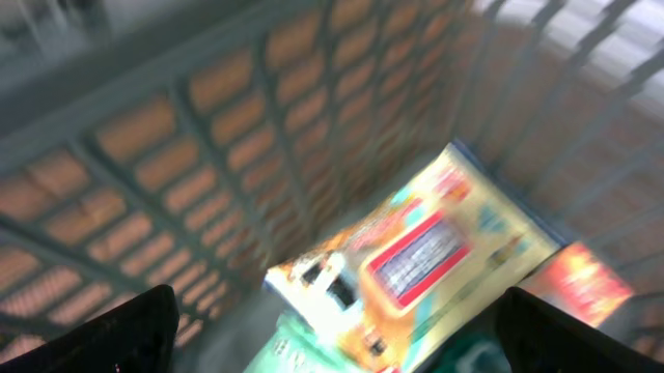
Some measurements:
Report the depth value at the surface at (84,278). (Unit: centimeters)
15.6 centimetres or so.
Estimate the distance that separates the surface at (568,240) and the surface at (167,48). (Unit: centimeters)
Somewhere around 33.4 centimetres.
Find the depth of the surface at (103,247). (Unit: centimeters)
It's about 15.1 centimetres away.
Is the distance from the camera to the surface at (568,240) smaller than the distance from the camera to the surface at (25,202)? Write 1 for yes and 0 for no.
0
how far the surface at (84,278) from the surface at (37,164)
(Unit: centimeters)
7.1 centimetres or so.
